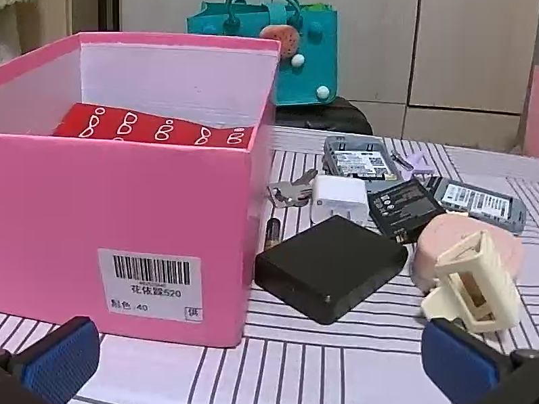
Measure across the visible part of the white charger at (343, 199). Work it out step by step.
Real size ≈ 4.2 cm
Opposite edges: (311, 199), (367, 199)
Size in pixels = 367 − 311 = 56 px
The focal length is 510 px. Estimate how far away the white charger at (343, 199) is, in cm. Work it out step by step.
Depth = focal length × real size ÷ size in pixels = 510 × 4.2 ÷ 56 = 38.2 cm
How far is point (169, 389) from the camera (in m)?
0.230
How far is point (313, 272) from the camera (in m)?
0.292
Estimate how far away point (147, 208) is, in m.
0.218
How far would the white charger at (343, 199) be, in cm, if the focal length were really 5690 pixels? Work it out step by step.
Depth = focal length × real size ÷ size in pixels = 5690 × 4.2 ÷ 56 = 426.8 cm
